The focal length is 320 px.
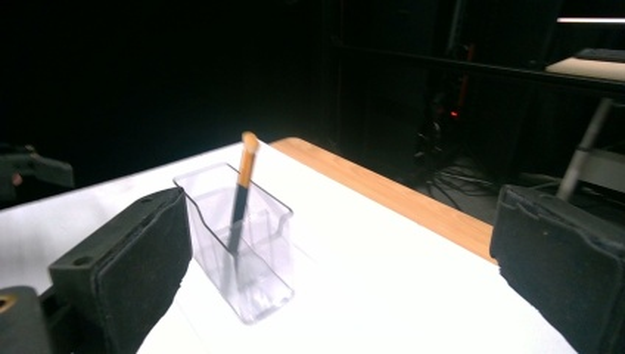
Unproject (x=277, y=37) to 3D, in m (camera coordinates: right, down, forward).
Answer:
(-0.145, -0.591, 1.358)

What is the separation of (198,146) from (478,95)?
1553 mm

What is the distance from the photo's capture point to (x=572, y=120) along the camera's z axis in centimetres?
151.4

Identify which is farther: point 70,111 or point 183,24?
point 183,24

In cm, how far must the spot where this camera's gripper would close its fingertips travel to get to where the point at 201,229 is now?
22.0

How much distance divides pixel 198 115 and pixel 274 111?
0.365 metres

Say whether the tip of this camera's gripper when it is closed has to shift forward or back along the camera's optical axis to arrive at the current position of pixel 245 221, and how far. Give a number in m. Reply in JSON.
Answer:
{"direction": "forward", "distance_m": 0.187}

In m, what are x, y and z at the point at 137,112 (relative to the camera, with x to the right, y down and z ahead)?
(-0.591, -0.217, 1.083)

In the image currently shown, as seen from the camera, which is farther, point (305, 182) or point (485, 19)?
point (485, 19)

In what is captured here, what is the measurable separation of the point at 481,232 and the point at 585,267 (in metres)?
0.418

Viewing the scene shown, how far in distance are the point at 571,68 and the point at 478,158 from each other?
91.0cm

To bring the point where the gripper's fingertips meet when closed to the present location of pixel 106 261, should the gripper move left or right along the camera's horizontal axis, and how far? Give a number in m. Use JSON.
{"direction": "left", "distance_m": 0.047}

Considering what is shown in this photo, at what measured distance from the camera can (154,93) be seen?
3.603ft

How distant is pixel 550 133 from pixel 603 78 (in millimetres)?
917

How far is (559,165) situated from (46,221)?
2015 millimetres

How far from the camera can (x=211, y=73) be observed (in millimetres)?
1212

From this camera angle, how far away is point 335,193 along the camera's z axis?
0.493m

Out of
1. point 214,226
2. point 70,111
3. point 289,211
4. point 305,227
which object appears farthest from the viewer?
point 70,111

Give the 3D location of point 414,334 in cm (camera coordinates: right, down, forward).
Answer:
(9.3, 14.1, 28.7)

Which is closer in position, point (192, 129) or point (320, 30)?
point (192, 129)

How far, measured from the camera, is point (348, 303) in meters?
0.316

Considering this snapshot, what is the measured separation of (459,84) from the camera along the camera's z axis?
187.7 centimetres

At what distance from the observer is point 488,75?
3.205 ft

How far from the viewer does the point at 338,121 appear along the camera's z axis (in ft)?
5.366

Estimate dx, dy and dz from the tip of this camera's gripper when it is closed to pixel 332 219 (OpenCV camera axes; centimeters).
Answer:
(1.9, 5.1, 32.5)

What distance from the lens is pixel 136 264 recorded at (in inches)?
2.62

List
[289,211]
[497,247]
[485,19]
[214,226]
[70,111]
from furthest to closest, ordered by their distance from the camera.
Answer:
[485,19]
[70,111]
[214,226]
[289,211]
[497,247]
